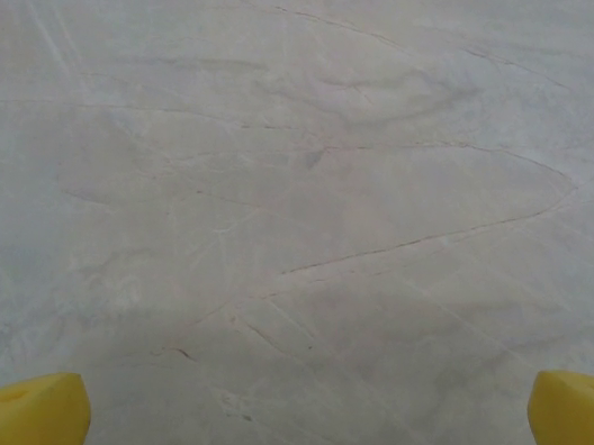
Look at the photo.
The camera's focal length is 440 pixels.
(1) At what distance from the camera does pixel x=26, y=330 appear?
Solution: 0.140 m.
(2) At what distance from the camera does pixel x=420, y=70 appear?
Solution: 0.208 m.
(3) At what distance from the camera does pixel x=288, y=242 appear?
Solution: 0.156 m.
